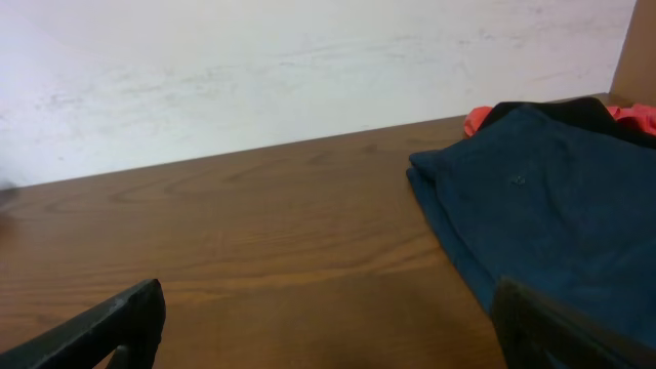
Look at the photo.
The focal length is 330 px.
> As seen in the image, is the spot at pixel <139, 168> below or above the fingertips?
above
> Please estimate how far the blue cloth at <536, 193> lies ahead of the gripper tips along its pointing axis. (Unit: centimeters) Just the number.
27.0
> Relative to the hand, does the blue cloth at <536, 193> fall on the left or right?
right
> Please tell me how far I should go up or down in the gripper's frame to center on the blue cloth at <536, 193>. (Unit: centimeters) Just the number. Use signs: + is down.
9.7
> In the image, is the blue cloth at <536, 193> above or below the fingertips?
above
